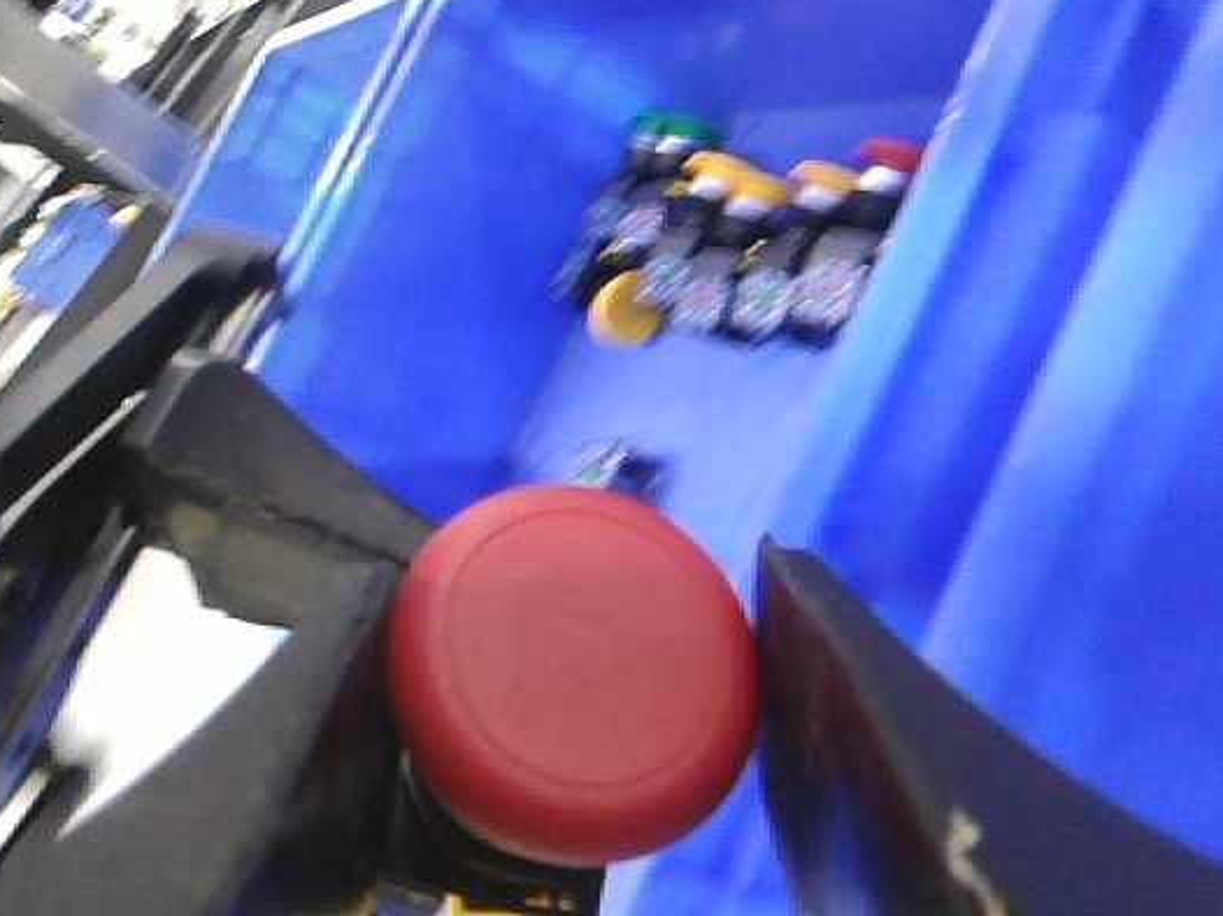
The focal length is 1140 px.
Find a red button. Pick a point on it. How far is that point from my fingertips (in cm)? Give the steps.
Where the fingertips would meet: pixel (584, 646), depth ≈ 11.7 cm
Red button: pixel (575, 673), depth ≈ 9.9 cm
Ahead = object depth − fingertip depth = 9.9 − 11.7 = -1.8 cm
Right of the fingertips ≈ -0.1 cm
Down from the fingertips ≈ -0.3 cm
Distance = √(ahead² + right² + down²) = √((-1.8)² + (-0.1)² + (-0.3)²) = 1.8 cm
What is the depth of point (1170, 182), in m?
0.20
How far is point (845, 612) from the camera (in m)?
0.10
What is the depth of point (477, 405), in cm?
65.7
